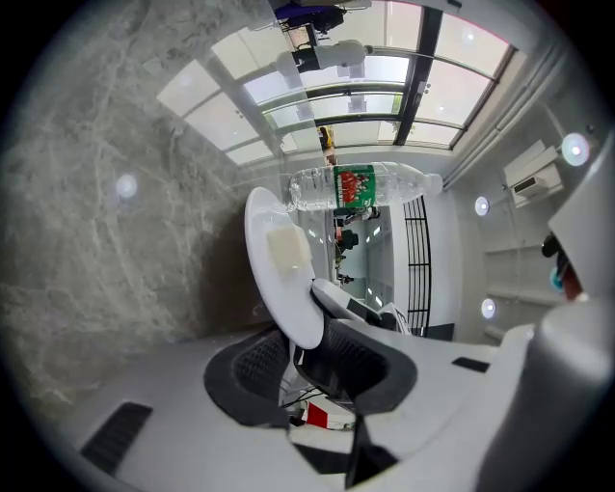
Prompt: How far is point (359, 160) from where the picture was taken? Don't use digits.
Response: three hundred ninety-eight centimetres

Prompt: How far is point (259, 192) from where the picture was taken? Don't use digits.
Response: eleven centimetres

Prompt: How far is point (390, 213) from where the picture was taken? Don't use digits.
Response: four hundred thirty-one centimetres

